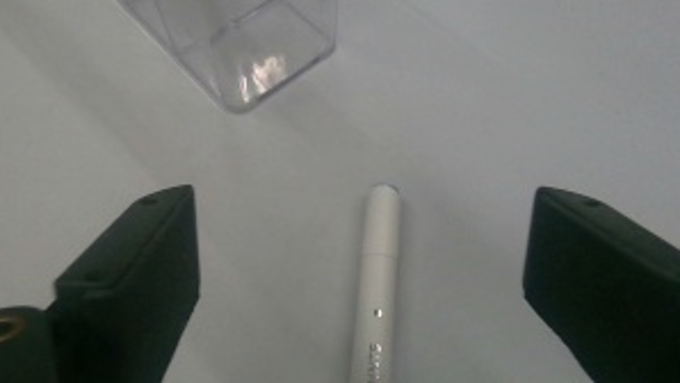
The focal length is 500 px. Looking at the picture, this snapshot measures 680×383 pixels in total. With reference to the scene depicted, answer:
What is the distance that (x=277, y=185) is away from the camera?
19.3cm

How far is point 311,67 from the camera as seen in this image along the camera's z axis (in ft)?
0.726

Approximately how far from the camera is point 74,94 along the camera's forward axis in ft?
0.679

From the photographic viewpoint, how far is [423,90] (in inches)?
8.64

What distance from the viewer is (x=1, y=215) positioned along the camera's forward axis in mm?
180

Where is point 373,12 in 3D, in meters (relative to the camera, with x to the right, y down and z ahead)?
(0.016, -0.086, 0.239)

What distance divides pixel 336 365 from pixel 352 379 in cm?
1.1

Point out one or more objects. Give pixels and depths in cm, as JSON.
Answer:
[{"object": "pen", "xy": [377, 322], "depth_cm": 16.0}]

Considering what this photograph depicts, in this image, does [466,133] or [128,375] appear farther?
[466,133]

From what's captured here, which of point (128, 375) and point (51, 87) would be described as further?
point (51, 87)

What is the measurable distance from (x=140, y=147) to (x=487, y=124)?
14.4 cm

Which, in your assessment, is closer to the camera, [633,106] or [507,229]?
[507,229]

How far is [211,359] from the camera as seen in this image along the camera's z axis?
16.3 cm

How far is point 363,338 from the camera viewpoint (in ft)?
0.522

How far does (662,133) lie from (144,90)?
0.222 m

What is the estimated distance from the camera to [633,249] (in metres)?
0.077

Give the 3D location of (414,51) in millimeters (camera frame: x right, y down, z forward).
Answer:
(34, -64, 229)

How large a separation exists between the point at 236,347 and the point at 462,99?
138mm
